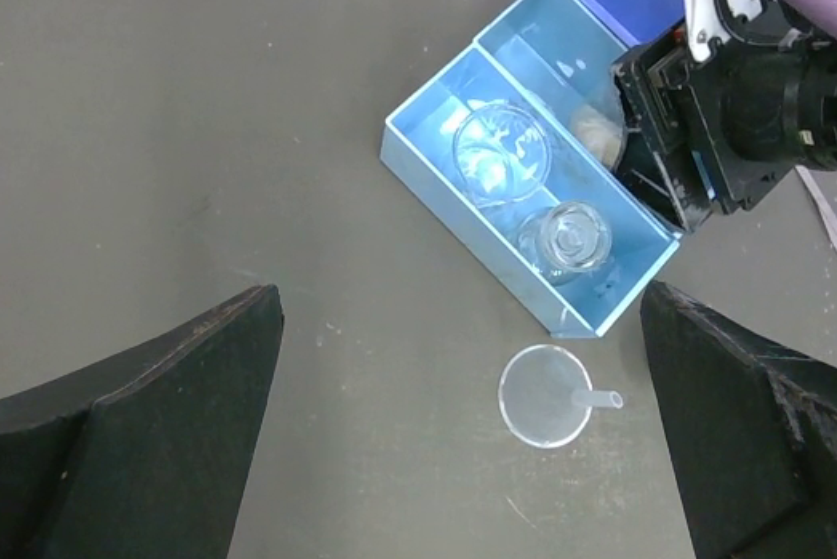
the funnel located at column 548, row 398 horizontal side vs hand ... Right.
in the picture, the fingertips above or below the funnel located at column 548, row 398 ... Above.
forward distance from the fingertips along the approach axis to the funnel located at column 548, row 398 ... 9.0 cm.
